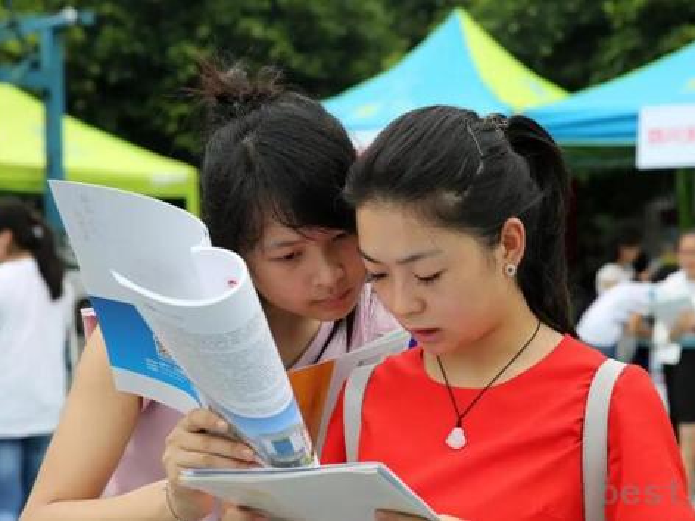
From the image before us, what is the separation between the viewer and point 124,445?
6.24ft

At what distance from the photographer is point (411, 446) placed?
1.74 metres

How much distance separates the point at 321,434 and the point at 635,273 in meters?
8.52

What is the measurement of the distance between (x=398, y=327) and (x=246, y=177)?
36cm

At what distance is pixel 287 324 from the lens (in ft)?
6.82

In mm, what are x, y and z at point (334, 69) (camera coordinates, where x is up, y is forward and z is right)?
(2758, 19746, -181)

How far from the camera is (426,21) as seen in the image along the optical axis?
69.3 ft

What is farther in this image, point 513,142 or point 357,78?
point 357,78

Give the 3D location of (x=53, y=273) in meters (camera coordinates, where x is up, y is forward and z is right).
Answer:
(-0.06, 6.10, -1.31)

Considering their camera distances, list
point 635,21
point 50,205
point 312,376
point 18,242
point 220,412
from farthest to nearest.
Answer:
point 635,21 → point 50,205 → point 18,242 → point 312,376 → point 220,412

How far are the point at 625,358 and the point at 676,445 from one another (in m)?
7.94

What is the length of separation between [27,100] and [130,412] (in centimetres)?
1079

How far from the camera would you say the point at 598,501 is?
162cm

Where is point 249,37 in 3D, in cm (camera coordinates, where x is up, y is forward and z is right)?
(311, 1907, -137)

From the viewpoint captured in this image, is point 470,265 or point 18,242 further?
point 18,242

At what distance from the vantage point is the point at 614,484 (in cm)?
160

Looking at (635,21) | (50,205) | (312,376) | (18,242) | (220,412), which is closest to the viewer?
(220,412)

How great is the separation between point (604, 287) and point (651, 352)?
1.08 meters

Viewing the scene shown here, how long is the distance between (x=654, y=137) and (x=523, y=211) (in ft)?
20.1

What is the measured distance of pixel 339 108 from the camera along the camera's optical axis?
1058cm

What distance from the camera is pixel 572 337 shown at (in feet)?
5.84

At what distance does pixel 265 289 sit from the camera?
1901 mm

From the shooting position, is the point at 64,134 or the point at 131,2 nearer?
the point at 64,134
